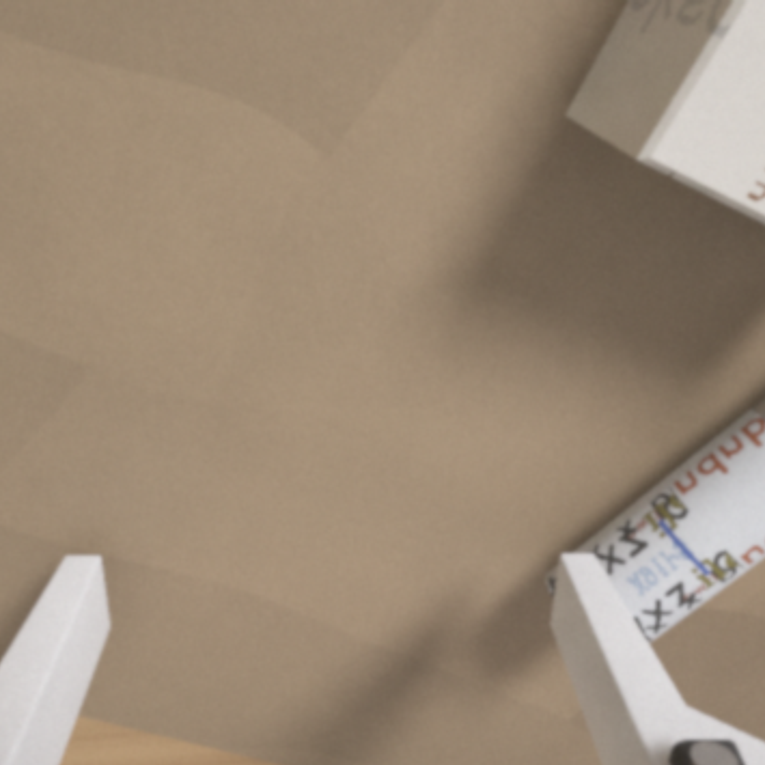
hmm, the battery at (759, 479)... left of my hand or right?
Looks like right.
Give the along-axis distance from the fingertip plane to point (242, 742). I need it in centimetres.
I'd say 1.4 centimetres.
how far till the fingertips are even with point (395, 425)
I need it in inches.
About 0.3 inches, forward only.
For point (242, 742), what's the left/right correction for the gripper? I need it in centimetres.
For point (242, 742): 1.7 centimetres left.
